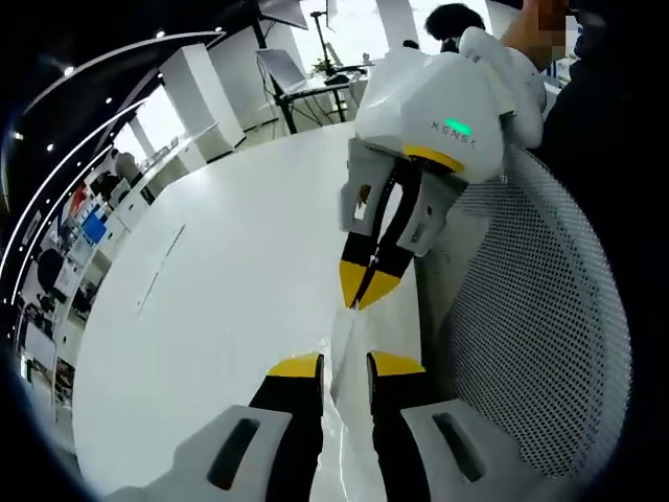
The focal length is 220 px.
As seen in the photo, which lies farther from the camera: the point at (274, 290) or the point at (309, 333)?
the point at (274, 290)
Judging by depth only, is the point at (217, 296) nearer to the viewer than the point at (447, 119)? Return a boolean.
false
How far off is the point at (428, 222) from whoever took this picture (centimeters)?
~14.8 centimetres
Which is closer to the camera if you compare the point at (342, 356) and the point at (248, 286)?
the point at (342, 356)
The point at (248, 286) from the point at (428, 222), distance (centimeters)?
~27.7 centimetres
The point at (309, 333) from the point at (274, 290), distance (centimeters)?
~8.9 centimetres
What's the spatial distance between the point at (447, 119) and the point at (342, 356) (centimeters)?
~23.0 centimetres
